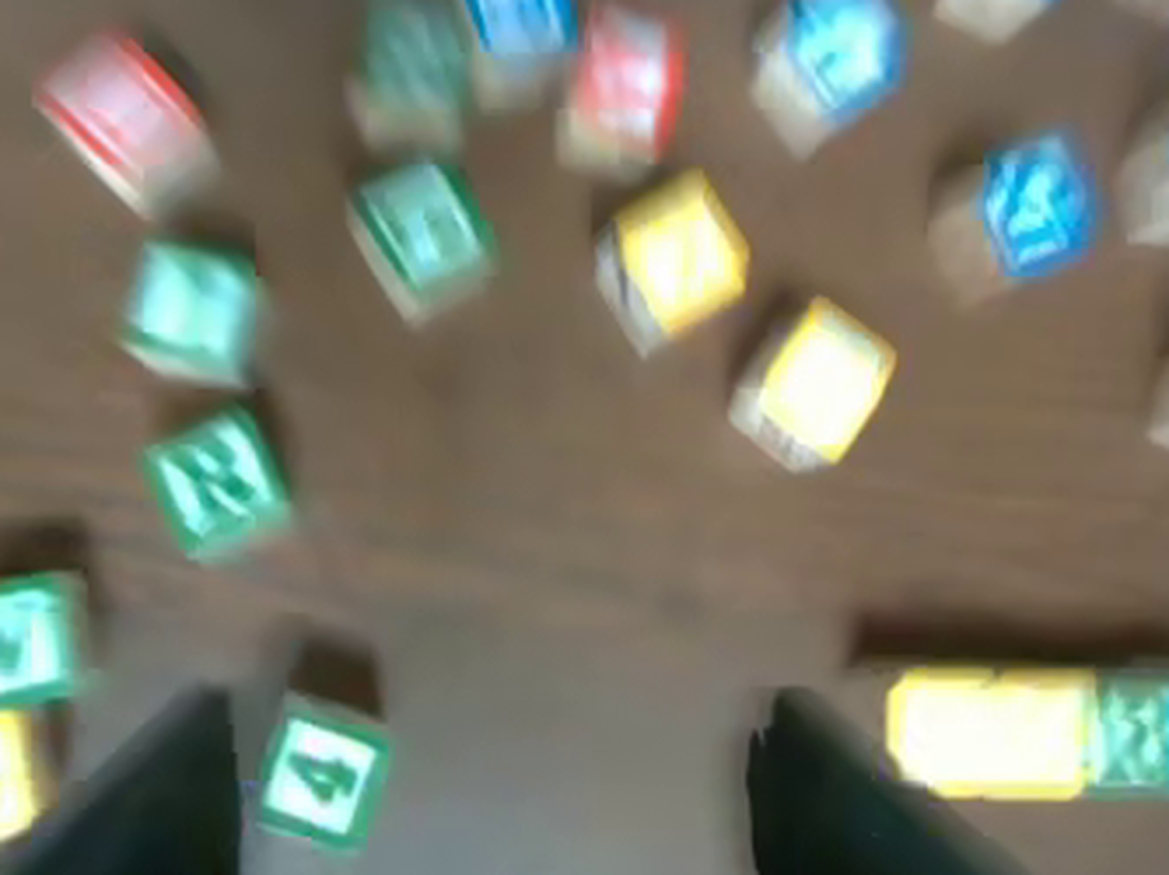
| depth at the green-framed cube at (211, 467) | 302 millimetres |
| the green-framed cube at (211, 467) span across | 31 millimetres |
